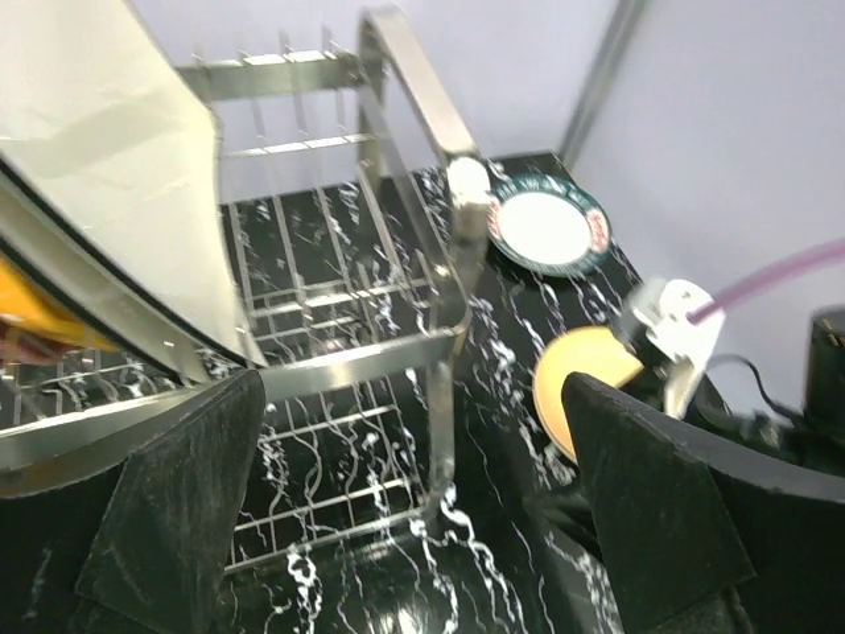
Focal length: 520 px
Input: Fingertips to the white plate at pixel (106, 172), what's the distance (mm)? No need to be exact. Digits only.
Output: 161
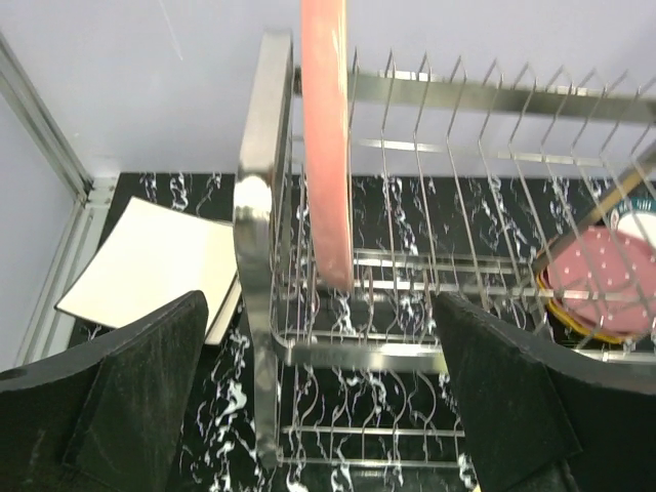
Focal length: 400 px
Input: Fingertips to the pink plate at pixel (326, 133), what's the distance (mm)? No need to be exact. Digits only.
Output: 61
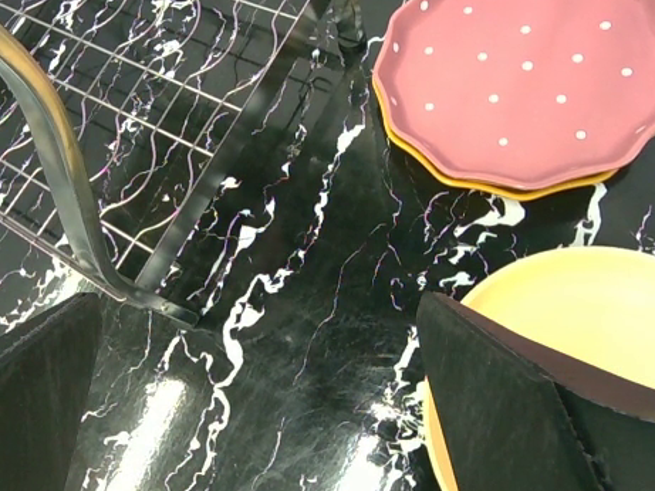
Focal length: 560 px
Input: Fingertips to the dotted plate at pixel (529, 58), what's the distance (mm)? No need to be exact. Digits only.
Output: 332
